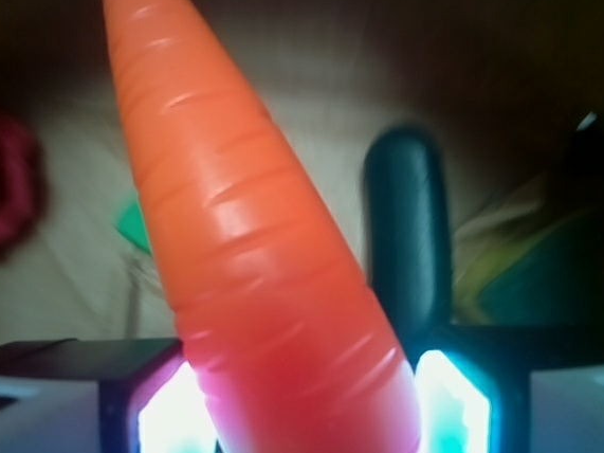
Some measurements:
At what distance from the camera does point (107, 305) appear (cm)? Format: JSON
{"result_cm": 11.9}
Where along the depth axis is point (543, 197), counting from the camera (cm)? Format: JSON
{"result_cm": 11.9}
Of point (513, 307) and point (498, 210), which lies nearer to the camera? Format: JSON
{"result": "point (513, 307)"}
